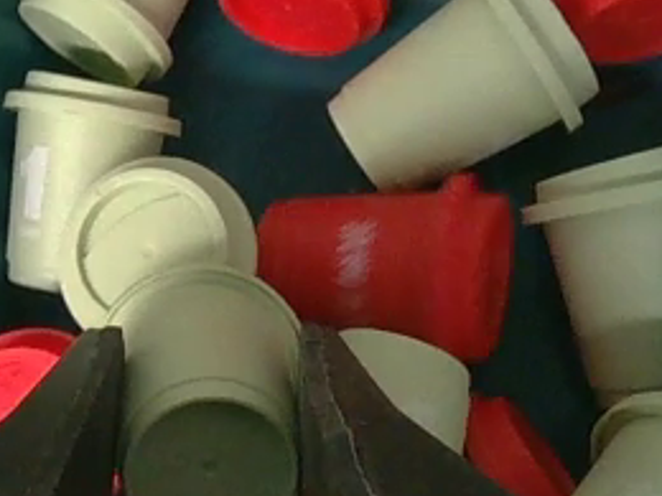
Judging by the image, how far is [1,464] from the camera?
0.09 metres

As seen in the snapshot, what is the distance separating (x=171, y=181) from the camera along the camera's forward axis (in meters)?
0.17

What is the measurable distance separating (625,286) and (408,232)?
0.125 ft

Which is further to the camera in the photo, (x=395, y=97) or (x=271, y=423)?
(x=395, y=97)

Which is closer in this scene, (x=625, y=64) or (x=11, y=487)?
(x=11, y=487)

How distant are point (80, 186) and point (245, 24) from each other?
5.0 centimetres

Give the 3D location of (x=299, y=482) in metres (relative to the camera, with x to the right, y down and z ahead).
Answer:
(-0.004, 0.029, 0.124)

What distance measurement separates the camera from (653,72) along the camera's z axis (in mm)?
211

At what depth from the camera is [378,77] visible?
0.20 meters

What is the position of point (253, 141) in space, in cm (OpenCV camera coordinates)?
(-1.8, -2.4, 22.1)

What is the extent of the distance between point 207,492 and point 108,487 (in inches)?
0.56

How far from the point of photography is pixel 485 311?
18.1 centimetres

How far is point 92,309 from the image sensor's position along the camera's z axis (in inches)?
6.82

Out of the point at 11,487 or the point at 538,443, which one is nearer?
the point at 11,487

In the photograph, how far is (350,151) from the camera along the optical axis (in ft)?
0.71

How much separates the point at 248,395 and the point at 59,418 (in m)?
0.03

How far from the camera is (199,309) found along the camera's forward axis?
0.14 metres
